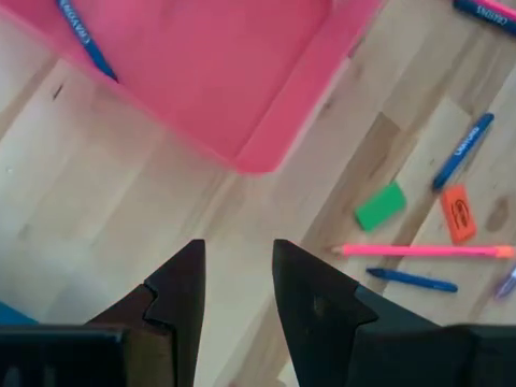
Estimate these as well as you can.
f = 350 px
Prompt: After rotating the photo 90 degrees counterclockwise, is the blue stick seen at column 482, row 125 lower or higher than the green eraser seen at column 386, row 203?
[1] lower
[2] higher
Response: 2

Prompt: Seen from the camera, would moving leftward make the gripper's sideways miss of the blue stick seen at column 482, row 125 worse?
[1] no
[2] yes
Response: 2

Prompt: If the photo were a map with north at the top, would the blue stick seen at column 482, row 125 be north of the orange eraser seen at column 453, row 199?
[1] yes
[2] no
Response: 1

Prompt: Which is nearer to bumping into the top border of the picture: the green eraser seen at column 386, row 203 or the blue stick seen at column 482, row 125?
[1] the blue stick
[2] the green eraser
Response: 1

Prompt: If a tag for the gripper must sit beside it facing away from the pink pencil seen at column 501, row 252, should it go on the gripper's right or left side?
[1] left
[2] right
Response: 1

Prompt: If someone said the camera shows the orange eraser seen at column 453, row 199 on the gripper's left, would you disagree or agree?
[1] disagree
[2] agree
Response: 1

